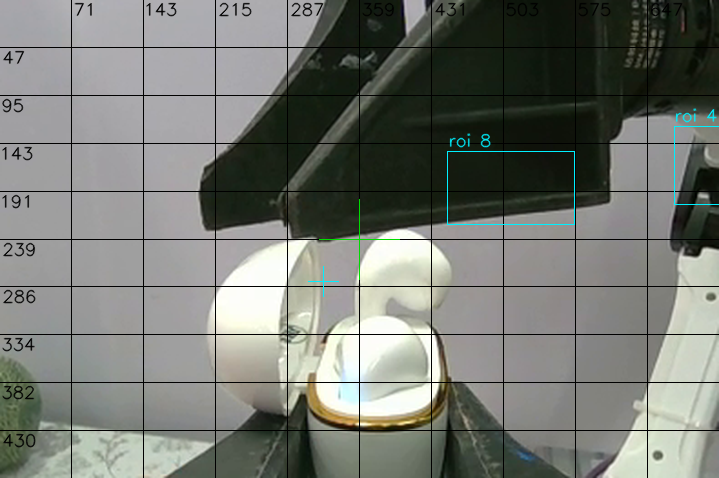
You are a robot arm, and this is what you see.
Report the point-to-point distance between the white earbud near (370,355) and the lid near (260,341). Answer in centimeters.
1.7cm

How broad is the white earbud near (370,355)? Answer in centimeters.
1.4cm

